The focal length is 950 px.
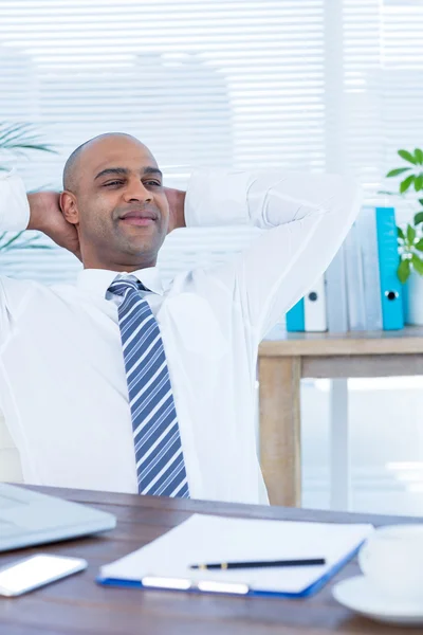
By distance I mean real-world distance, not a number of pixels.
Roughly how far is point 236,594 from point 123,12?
3.04 meters

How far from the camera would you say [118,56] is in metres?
3.55

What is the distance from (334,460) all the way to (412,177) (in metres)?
0.94

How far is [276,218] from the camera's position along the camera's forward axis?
2.27 meters

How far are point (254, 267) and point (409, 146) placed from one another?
1.54 metres

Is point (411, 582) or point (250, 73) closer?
point (411, 582)

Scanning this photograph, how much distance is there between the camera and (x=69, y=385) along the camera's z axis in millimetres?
1892

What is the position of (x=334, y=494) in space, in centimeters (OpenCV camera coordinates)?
(40, 57, 305)

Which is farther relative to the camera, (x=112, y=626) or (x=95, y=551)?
(x=95, y=551)

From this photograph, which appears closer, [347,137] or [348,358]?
[348,358]

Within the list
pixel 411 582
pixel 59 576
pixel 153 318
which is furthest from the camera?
pixel 153 318

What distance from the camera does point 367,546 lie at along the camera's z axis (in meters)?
0.75

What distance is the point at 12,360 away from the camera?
1.92 meters

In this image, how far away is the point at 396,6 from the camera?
11.1 ft

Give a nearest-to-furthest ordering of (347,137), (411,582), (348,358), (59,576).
(411,582) < (59,576) < (348,358) < (347,137)

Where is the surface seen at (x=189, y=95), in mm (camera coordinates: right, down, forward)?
(-81, -823, 3527)

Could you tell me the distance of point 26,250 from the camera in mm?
3539

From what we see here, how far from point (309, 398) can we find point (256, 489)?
2.04m

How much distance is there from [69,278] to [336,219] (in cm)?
160

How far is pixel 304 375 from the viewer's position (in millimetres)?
2660

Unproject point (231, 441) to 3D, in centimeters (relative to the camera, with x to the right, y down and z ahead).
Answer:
(4, 24, 186)

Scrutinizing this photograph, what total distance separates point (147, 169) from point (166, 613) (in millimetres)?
1547

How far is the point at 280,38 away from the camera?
11.3 ft
